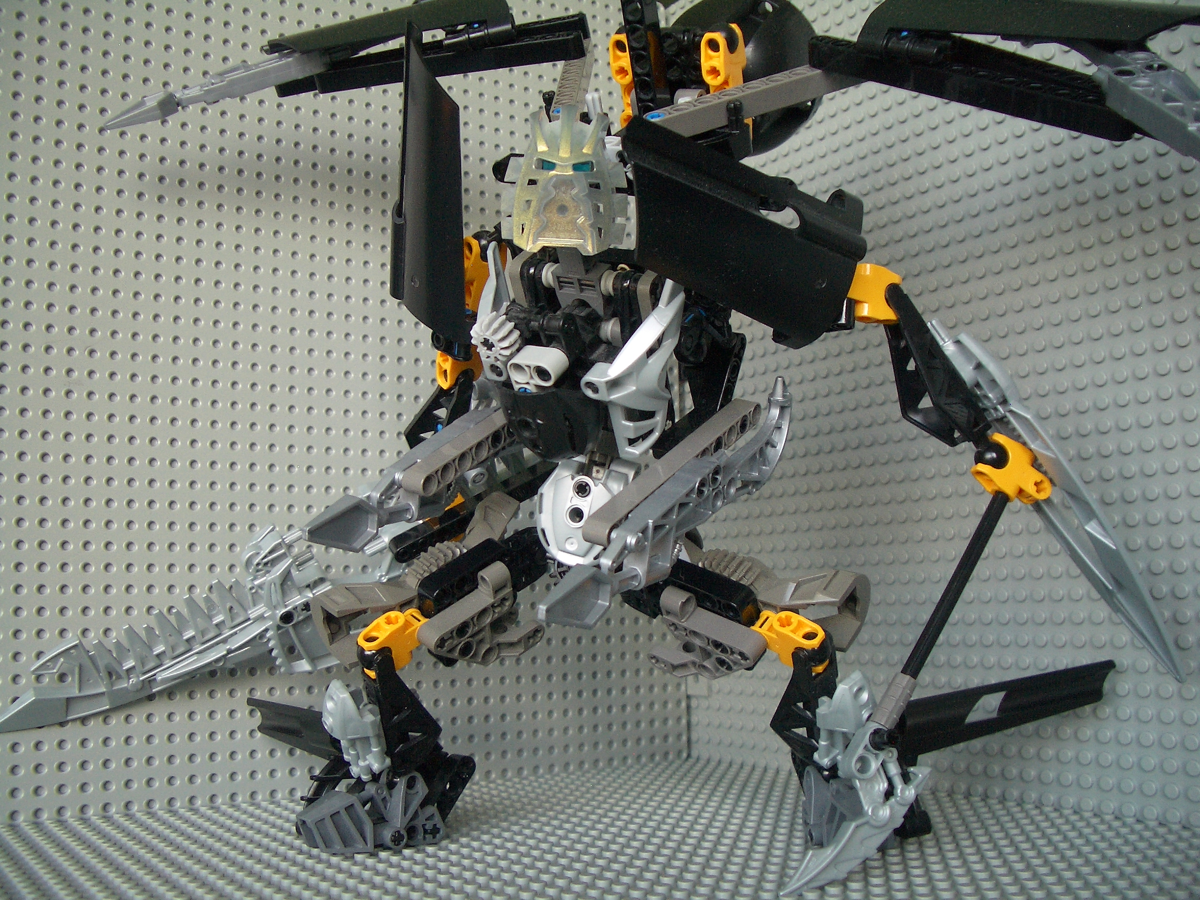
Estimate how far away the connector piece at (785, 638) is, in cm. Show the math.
Endpoints: (758, 618), (828, 664)
Real span ~ 2.5 cm
Span in the image = sqrt((828 - 758)**2 + (664 - 618)**2) = 84 px
Focal length ~ 1210 px
Distance from the camera = focal length * real span / span in the image = 1210 * 2.5 / 84 = 36.0 cm
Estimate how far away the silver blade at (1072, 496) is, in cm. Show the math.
Endpoints: (932, 321), (1184, 678)
Real span ~ 12.8 cm
Span in the image = sqrt((1184 - 932)**2 + (678 - 321)**2) = 437 px
Distance from the camera = focal length * real span / span in the image = 1210 * 12.8 / 437 = 35.4 cm
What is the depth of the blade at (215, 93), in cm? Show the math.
Endpoints: (103, 124), (328, 59)
Real span ~ 8.4 cm
Span in the image = sqrt((328 - 103)**2 + (124 - 59)**2) = 234 px
Distance from the camera = focal length * real span / span in the image = 1210 * 8.4 / 234 = 43.4 cm
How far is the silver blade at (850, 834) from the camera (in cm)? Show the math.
Endpoints: (780, 894), (922, 785)
Real span ~ 4.7 cm
Span in the image = sqrt((922 - 780)**2 + (894 - 785)**2) = 179 px
Distance from the camera = focal length * real span / span in the image = 1210 * 4.7 / 179 = 31.8 cm
